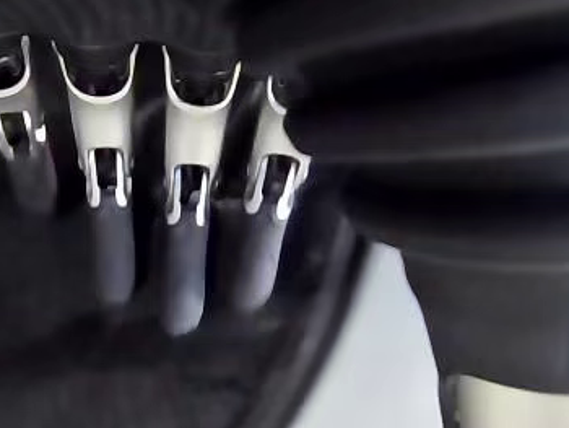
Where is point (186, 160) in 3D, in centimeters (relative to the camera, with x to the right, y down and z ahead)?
(-2.3, -1.3, 11.4)

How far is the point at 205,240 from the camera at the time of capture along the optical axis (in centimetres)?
12.5

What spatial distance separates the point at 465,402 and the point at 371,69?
0.06 metres

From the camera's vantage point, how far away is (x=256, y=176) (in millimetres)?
117

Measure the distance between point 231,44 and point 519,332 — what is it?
5.5 cm

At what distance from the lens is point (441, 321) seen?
6.6 cm

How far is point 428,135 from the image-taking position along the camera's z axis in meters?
0.06

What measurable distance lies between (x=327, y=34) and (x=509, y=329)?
4.0cm

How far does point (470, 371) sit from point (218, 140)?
74 mm

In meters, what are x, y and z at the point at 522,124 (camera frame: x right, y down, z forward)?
(0.022, -0.008, 0.052)

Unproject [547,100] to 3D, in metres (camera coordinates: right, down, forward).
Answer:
(0.024, -0.010, 0.051)

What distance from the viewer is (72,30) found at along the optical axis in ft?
0.25

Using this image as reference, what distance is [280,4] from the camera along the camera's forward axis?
6.4 cm

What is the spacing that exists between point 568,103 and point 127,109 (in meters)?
0.09

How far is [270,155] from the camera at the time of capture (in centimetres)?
11.1

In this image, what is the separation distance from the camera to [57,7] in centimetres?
7.3

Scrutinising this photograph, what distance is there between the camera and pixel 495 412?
0.200 feet
